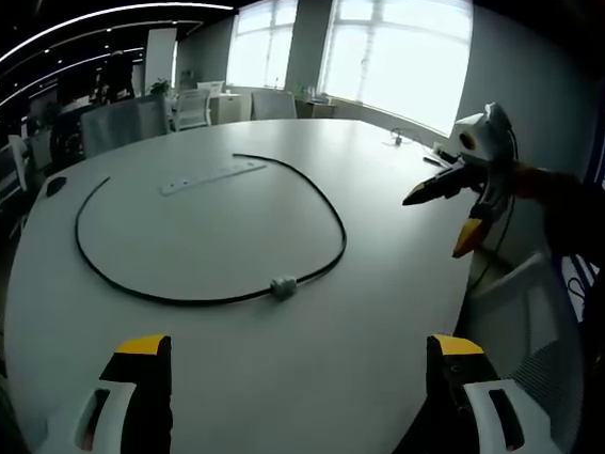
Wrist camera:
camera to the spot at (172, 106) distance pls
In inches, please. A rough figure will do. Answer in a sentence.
The spot at (172, 106) lies at roughly 99 in from the camera.
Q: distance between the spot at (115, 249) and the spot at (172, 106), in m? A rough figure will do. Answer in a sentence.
Measured in 3D, the distance from the spot at (115, 249) to the spot at (172, 106) is 3.26 m.
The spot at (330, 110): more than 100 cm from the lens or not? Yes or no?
Yes
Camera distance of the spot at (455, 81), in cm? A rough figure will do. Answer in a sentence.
From the viewpoint of this photo, the spot at (455, 81) is 153 cm away.
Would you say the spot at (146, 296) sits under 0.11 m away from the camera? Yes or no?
No
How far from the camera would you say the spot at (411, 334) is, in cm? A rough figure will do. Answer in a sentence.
The distance between the lens and the spot at (411, 334) is 25 cm.
